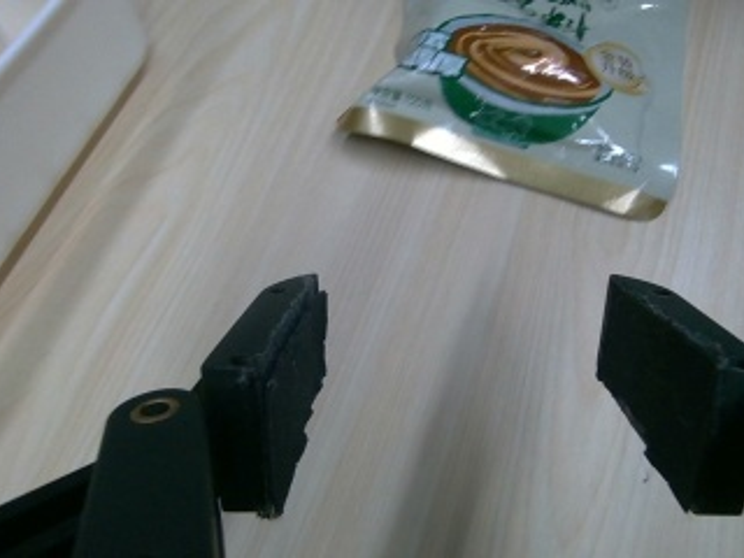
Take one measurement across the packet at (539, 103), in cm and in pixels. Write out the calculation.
Physical span ≈ 12.7 cm
Opposite edges: (365, 95), (681, 111)
Apparent span = √((681 − 365)² + (111 − 95)²) = 316 px
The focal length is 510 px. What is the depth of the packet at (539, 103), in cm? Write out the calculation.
Distance = focal length × physical span ÷ apparent span = 510 × 12.7 ÷ 316 = 20.5 cm
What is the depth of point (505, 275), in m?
0.18
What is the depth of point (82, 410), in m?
0.16
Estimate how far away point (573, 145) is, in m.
0.18
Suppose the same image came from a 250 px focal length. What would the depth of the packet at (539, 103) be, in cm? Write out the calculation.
Distance = focal length × physical span ÷ apparent span = 250 × 12.7 ÷ 316 = 10.0 cm
